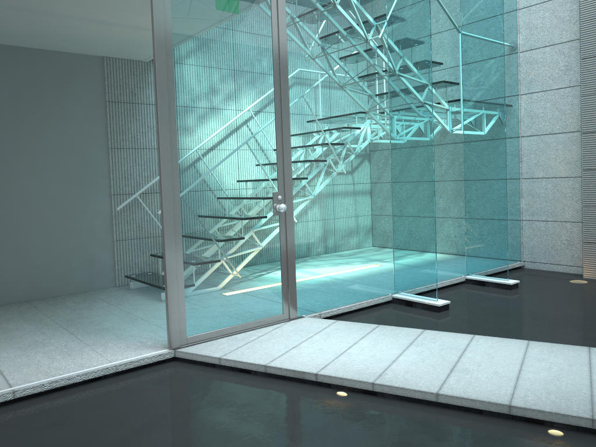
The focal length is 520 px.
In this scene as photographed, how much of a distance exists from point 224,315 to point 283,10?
187 centimetres

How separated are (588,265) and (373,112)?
2.37 meters

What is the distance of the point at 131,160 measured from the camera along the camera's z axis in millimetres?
4595

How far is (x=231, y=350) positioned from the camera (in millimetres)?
2689

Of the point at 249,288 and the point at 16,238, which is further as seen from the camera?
the point at 16,238

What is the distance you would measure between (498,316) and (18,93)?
3897 mm

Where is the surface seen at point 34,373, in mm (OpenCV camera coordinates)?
(-1254, 800, 2451)

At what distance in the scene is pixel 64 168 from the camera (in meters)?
4.25

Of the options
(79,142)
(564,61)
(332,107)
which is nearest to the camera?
(332,107)

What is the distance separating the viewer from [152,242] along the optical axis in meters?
4.73

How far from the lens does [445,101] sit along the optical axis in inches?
166

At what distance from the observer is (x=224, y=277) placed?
9.65 feet

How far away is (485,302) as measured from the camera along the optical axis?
146 inches

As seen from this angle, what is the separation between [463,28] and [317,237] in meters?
2.33

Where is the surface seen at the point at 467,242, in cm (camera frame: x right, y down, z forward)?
(145, 32, 443)

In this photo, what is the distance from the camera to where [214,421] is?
2021mm

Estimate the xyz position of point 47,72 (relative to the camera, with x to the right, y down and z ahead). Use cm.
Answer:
(-202, -107, 416)

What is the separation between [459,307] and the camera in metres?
3.61

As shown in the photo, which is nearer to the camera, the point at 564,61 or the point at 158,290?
the point at 158,290

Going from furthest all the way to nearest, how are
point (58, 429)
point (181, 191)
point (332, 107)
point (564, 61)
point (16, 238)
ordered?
point (564, 61) > point (16, 238) > point (332, 107) > point (181, 191) > point (58, 429)

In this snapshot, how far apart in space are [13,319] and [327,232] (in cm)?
222

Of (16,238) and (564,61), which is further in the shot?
(564,61)

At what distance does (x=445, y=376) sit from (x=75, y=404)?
1.60 m
